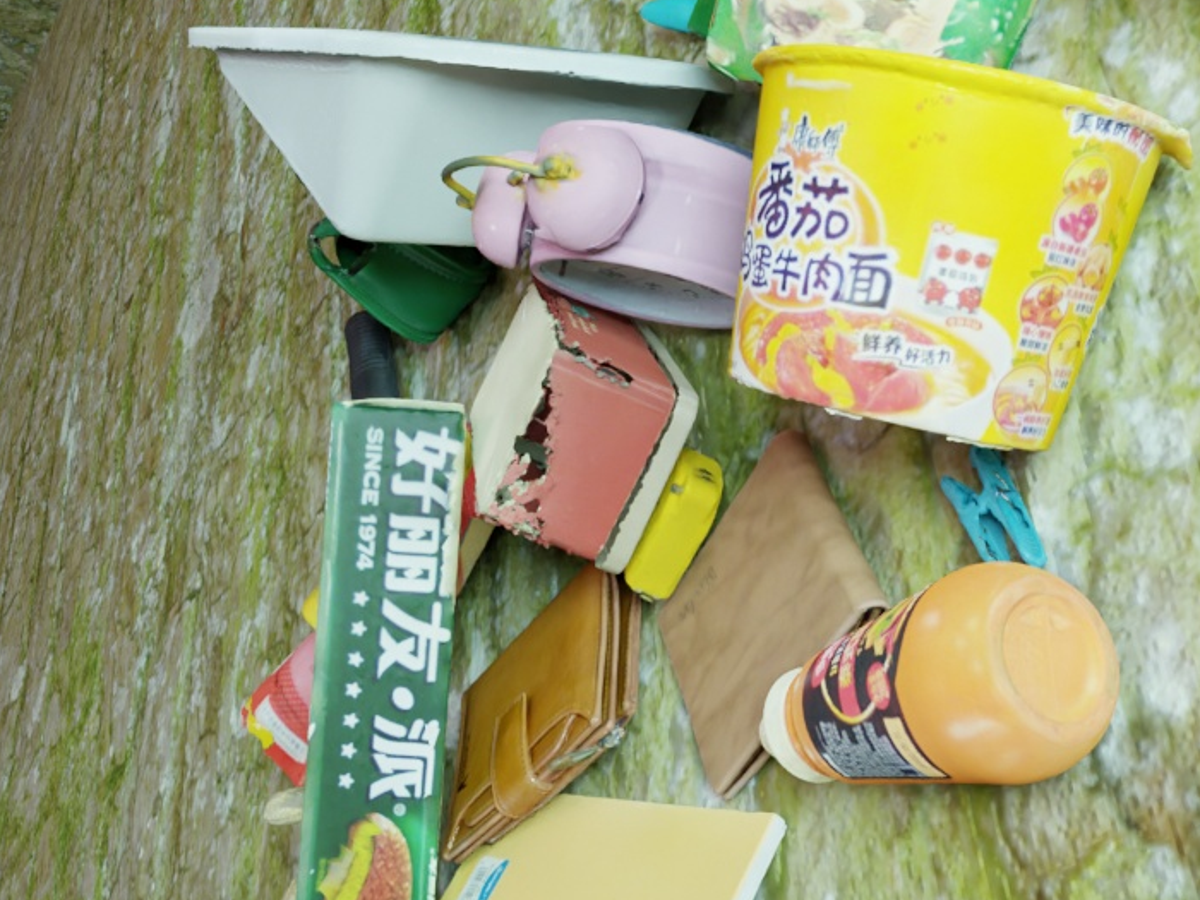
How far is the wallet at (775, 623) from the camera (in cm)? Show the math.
Edges: (793, 431), (722, 797)
Real size ≈ 14.8 cm
Apparent size = √((793 − 722)² + (797 − 431)²) = 373 px
Focal length ≈ 1570 px
Depth = focal length × real size ÷ apparent size = 1570 × 14.8 ÷ 373 = 62.3 cm
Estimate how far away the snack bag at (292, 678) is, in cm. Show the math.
Edges: (474, 472), (258, 741)
Real size ≈ 19.4 cm
Apparent size = √((474 − 258)² + (741 − 472)²) = 345 px
Depth = focal length × real size ÷ apparent size = 1570 × 19.4 ÷ 345 = 88.3 cm
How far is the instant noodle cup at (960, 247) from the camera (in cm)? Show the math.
Edges: (758, 57), (1190, 163)
Real size ≈ 14.6 cm
Apparent size = √((1190 − 758)² + (163 − 57)²) = 445 px
Depth = focal length × real size ÷ apparent size = 1570 × 14.6 ÷ 445 = 51.5 cm
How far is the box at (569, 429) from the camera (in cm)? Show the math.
Edges: (625, 318), (522, 536)
Real size ≈ 10.8 cm
Apparent size = √((625 − 522)² + (536 − 318)²) = 241 px
Depth = focal length × real size ÷ apparent size = 1570 × 10.8 ÷ 241 = 70.4 cm
